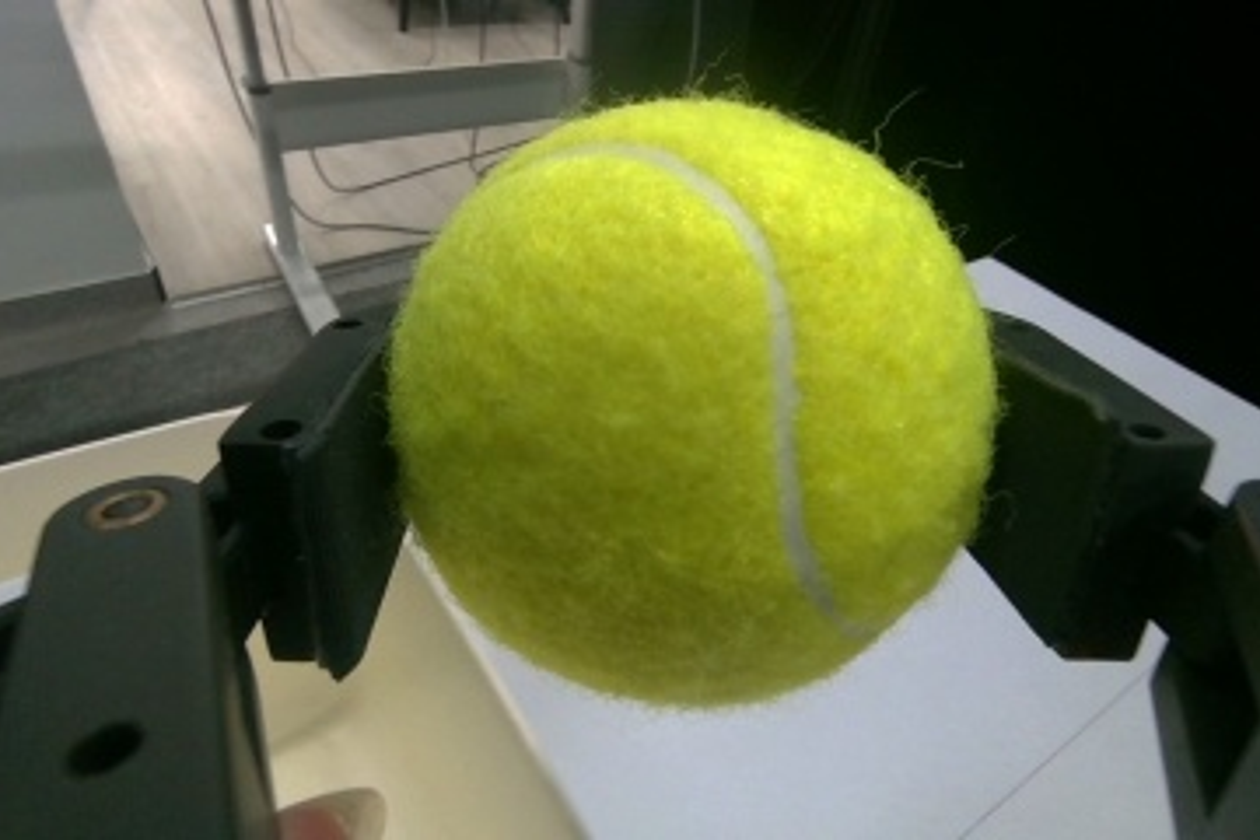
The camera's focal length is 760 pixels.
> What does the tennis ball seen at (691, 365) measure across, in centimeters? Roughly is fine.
7 cm
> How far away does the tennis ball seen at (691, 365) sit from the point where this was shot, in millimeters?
72 mm
